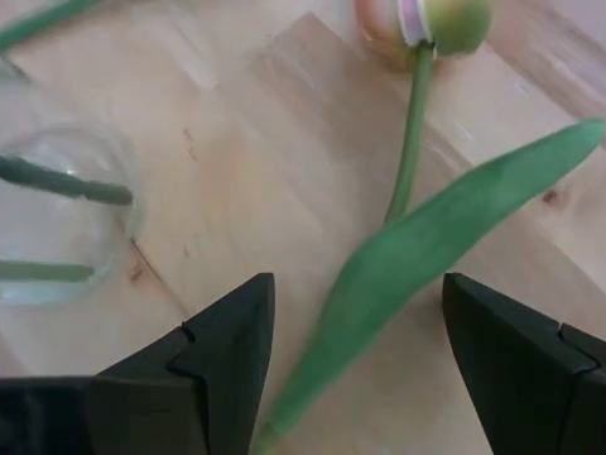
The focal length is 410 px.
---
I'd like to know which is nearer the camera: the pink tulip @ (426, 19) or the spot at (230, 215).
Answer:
pink tulip @ (426, 19)
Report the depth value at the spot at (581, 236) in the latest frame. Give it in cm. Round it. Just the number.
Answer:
11
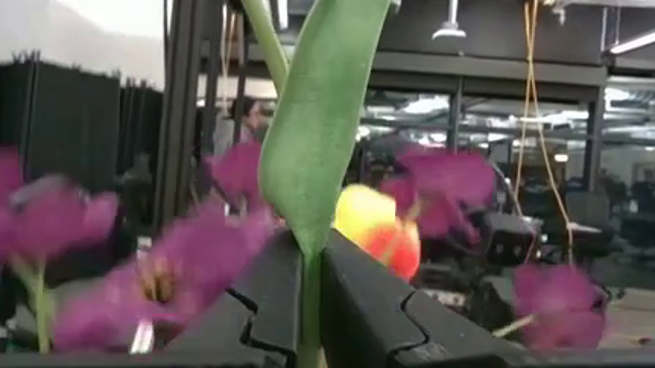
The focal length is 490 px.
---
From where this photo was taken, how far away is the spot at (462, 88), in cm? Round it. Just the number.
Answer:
447
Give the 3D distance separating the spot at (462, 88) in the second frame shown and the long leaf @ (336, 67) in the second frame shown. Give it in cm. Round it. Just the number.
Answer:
459
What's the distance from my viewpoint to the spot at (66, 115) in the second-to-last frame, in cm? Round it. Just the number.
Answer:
14
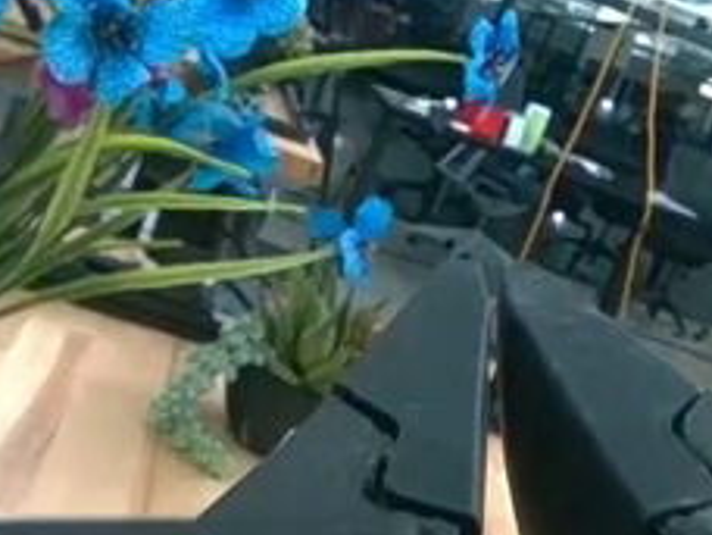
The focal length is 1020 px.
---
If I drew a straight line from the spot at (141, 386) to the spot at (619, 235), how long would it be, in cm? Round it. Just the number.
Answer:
402
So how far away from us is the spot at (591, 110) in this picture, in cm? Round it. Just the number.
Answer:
439
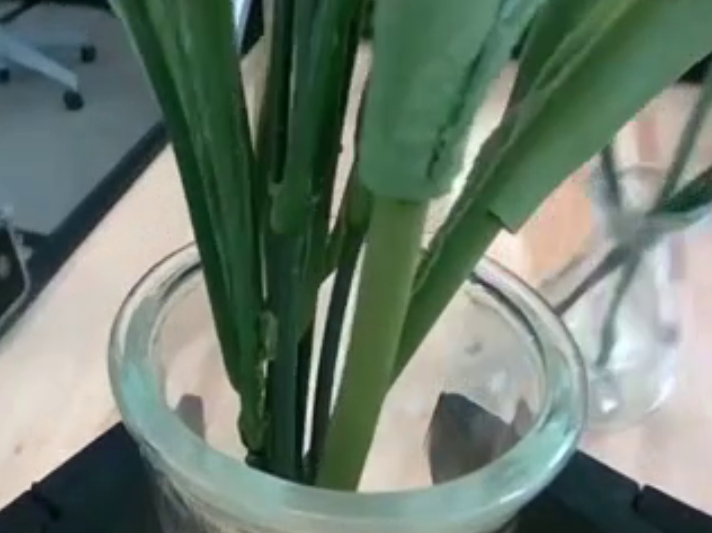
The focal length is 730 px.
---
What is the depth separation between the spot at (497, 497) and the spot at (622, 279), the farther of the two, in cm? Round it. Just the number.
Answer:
22
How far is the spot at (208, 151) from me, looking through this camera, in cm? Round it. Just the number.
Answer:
7
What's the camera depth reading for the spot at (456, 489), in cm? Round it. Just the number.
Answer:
7
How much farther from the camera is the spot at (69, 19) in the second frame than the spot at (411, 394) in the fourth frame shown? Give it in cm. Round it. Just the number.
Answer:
342
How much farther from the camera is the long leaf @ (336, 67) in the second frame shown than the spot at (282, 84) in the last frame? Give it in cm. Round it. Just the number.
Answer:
3
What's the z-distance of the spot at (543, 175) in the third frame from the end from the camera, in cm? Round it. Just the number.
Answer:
453
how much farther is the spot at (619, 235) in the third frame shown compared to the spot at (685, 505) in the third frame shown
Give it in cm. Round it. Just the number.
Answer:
440
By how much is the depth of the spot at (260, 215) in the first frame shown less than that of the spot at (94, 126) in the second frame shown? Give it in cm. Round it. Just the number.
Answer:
322
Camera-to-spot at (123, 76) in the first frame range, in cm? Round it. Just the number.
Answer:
14
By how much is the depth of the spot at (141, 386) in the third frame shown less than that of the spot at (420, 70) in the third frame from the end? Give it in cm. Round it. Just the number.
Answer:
373
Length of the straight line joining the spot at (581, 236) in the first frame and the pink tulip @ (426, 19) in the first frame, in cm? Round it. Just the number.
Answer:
7
